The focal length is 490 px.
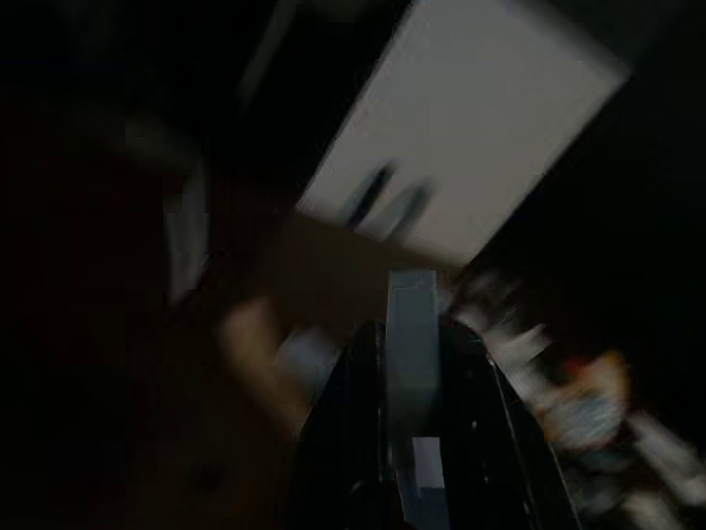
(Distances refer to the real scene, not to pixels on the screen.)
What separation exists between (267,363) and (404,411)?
28.0 cm

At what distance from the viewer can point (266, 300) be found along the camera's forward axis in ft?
1.360

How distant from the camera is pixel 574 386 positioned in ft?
1.841

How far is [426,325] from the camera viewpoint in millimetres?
98

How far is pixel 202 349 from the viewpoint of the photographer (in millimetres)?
333

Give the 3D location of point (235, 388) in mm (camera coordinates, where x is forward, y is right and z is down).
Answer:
(320, -77, 82)

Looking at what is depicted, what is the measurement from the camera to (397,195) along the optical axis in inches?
34.70

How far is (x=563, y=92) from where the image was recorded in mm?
827

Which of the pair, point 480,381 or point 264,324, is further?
point 264,324

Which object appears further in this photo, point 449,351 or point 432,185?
point 432,185

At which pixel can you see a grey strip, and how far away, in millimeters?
[412, 379], 86 millimeters

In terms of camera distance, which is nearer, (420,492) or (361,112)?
(420,492)

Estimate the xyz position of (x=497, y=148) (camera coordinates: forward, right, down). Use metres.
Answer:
(0.851, 0.252, -0.204)

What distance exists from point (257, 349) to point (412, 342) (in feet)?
0.930

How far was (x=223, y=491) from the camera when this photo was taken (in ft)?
0.846

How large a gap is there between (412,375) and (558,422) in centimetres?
49.5

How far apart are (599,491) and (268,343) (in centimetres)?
35.2

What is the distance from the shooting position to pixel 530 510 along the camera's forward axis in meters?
0.062
